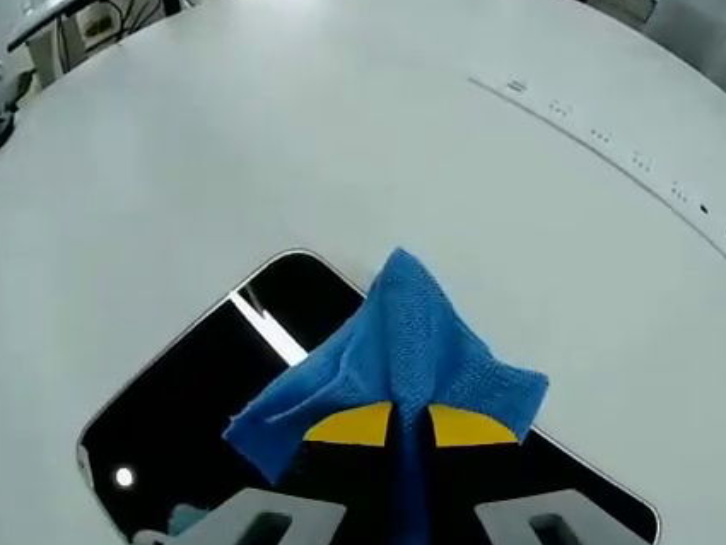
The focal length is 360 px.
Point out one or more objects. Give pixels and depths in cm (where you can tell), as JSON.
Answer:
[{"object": "mirror", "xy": [209, 390]}, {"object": "cleaning cloth", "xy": [397, 356], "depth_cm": 12.0}]

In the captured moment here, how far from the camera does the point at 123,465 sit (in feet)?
0.384

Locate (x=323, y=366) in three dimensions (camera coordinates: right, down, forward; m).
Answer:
(-0.014, 0.034, 0.126)

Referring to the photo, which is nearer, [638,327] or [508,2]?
[638,327]

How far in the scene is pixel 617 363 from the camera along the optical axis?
0.147m

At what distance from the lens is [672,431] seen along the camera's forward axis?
123 millimetres

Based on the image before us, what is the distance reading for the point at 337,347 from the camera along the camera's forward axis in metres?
0.130

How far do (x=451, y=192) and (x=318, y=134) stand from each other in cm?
9.9

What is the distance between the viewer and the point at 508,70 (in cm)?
29.0

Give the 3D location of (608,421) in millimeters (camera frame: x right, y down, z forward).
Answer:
(115, 74, 132)

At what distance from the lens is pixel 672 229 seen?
19.2 centimetres

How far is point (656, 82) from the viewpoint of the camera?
33.5 centimetres

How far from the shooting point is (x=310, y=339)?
0.152 m

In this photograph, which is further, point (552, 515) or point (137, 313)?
point (137, 313)

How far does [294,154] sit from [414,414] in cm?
17.3

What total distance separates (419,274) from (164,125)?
24.1 centimetres

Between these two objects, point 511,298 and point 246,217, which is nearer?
point 511,298

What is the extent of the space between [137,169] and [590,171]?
1.080 ft
